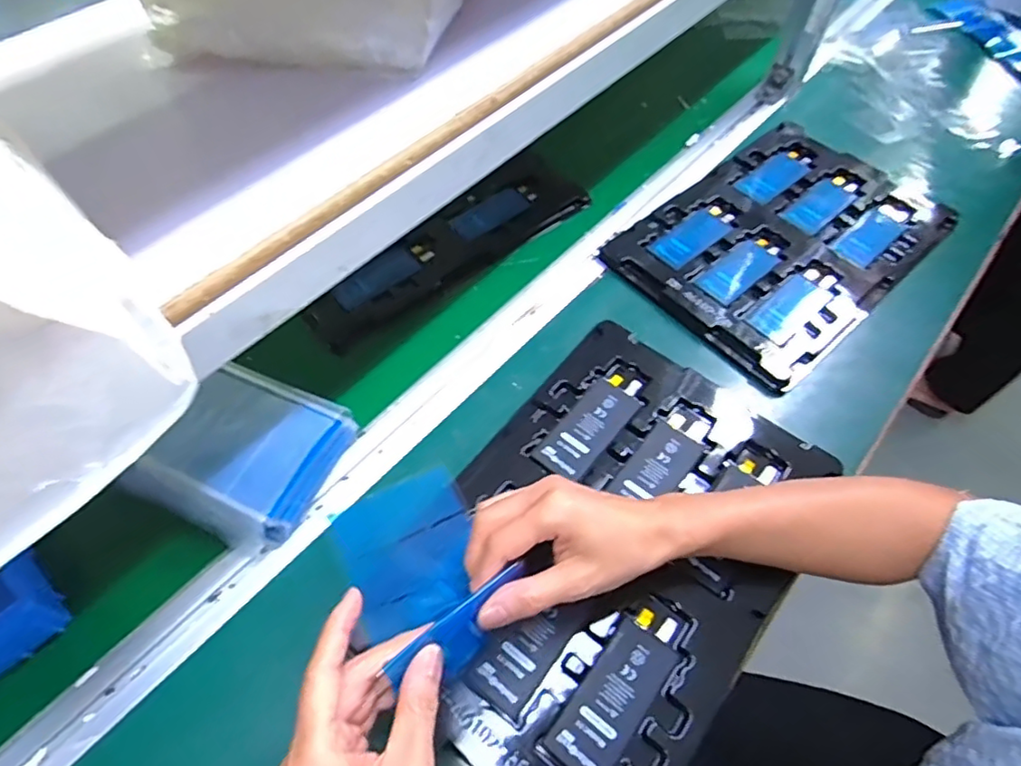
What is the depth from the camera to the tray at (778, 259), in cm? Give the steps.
Edge pixels: (694, 334), (867, 163)
True size parallel to the image plane ≈ 26.8 cm
Size in pixels = √((867 − 694)² + (334 − 163)²) = 243 px
Focal length ≈ 600 px
Depth = focal length × true size / size in pixels = 600 × 26.8 / 243 = 66.2 cm
